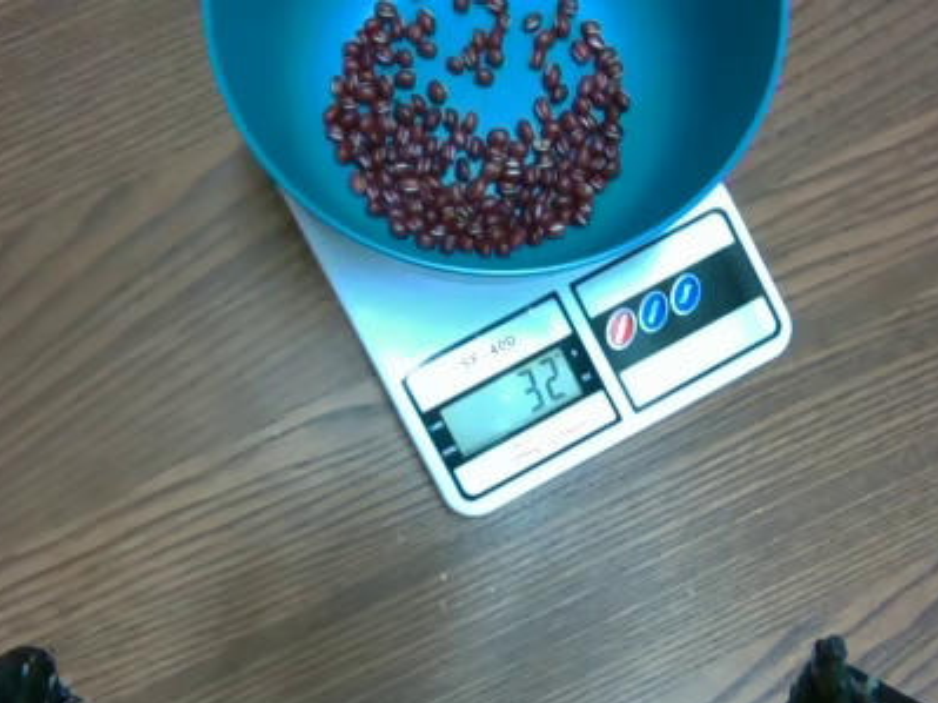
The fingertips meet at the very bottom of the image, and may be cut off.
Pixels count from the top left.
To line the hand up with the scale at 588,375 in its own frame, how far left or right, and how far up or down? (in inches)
right by 2.3 inches and down by 1.5 inches
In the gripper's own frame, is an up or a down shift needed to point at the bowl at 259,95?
up
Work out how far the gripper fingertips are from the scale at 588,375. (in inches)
~8.3 inches
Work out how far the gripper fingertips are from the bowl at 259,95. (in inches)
~8.1 inches
